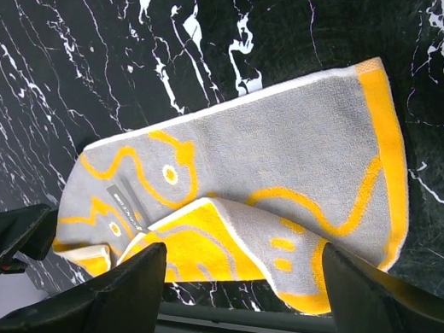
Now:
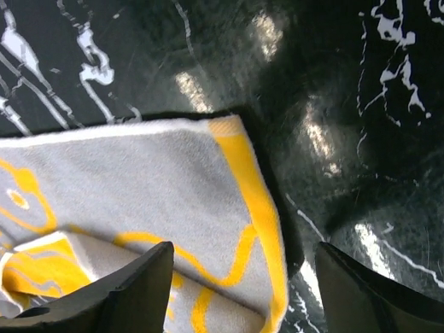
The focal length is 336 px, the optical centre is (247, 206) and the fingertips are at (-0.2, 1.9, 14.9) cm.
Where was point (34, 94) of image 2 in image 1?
[189, 60]
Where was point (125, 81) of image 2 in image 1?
[259, 51]
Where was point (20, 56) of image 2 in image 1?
[191, 34]
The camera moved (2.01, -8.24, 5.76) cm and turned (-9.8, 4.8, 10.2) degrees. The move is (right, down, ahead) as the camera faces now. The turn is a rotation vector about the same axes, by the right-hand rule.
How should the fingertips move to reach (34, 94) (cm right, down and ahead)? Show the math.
Same point in image 1: (189, 60)
Lens distortion: small
With the camera's turn undone = (189, 60) rotated by (9.8, -4.8, -10.2) degrees = (119, -1)
Shift in y = -1 − 94 = -95 px
Pixels from centre = -1 − 206 = -207 px
Depth = (focal length × move down − pixels from centre × move ahead) ÷ shift = (336 × (-8.24) − (-207) × 5.76) ÷ (-95) = (-2768.64 − (-1192.32)) ÷ (-95) = -1576.32 ÷ (-95) = 16.6 cm
Right of the camera ≈ -10.7 cm
Down from the camera ≈ -5.6 cm
Offset = (right, down, depth) − fingertips = (-10.7, -5.6, 16.6) − (-0.2, 1.9, 14.9) = (-10.5, -7.5, 1.7) cm
Between the fingers? no
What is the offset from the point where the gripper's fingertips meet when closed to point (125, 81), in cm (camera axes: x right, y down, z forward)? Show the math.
Same point in image 1: (259, 51)
Lens distortion: small
With the camera's turn undone = (259, 51) rotated by (9.8, -4.8, -10.2) degrees = (195, -23)
Shift in y = -23 − 81 = -104 px
Pixels from centre = -23 − 206 = -229 px
Depth = (focal length × move down − pixels from centre × move ahead) ÷ shift = (336 × (-8.24) − (-229) × 5.76) ÷ (-104) = (-2768.64 − (-1319.04)) ÷ (-104) = -1449.6 ÷ (-104) = 13.9 cm
Right of the camera = (x − centre x) × depth ÷ focal length = (125 − 247) × 13.9 ÷ 336 = -5.0 cm
Down from the camera = (y − centre y) × depth ÷ focal length = (81 − 206) × 13.9 ÷ 336 = -5.2 cm
Offset = (right, down, depth) − fingertips = (-5.0, -5.2, 13.9) − (-0.2, 1.9, 14.9) = (-4.8, -7.1, -1.0) cm
Between the fingers? no
